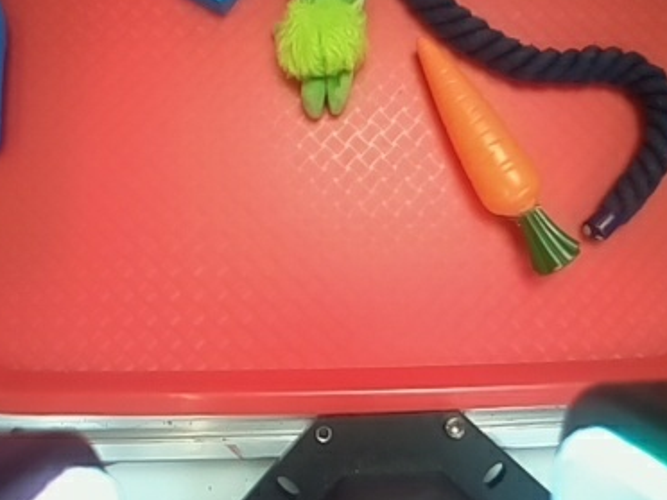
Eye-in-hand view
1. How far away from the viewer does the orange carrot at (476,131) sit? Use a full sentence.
In this image, the depth of the orange carrot at (476,131) is roughly 10.8 inches.
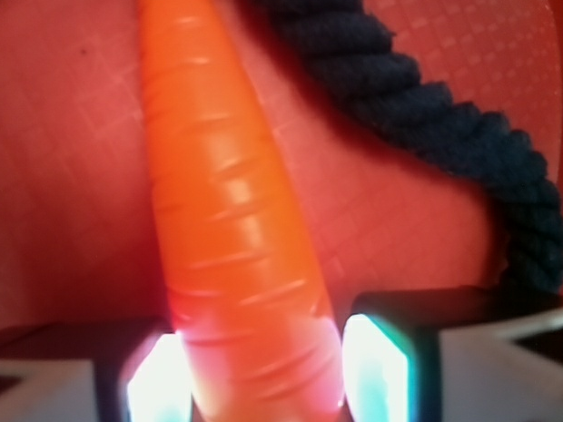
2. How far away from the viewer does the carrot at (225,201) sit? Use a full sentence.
In this image, the depth of the carrot at (225,201) is roughly 1.8 inches.
